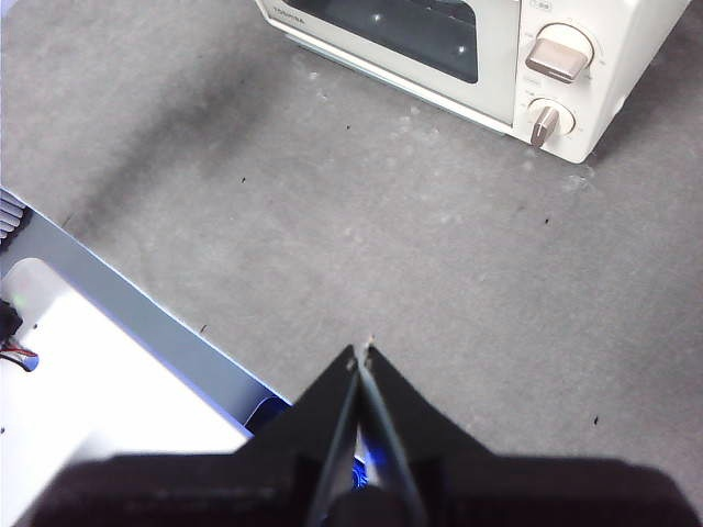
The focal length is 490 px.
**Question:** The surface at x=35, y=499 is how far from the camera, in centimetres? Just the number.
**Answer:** 46.0

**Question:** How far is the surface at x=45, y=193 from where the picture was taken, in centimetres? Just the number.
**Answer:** 58.2

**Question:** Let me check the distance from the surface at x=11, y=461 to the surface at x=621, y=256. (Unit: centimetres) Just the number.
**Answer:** 59.1

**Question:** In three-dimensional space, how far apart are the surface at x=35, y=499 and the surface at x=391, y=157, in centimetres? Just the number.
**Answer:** 46.7

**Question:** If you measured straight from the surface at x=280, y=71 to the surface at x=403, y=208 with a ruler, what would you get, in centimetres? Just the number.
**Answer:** 22.6

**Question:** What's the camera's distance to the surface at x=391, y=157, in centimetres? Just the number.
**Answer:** 49.0

